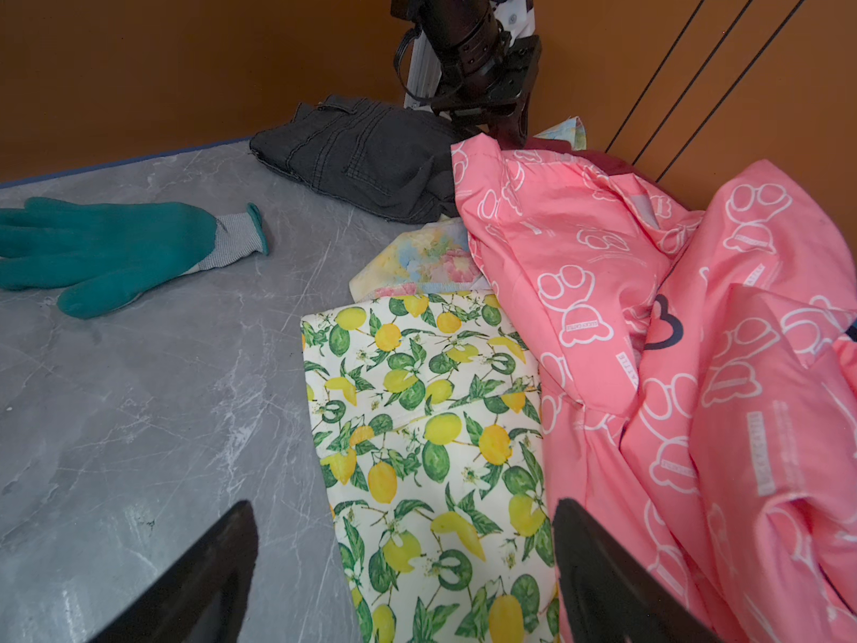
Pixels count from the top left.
<question>Which half, bottom or top, does the green glove occupy after the frame is given a three-quarter turn anticlockwise?</question>
<answer>Top</answer>
<question>If a marble started at the green glove and rolled straight toward the left edge of the photo, would it cross the photo's centre line?</question>
<answer>No</answer>
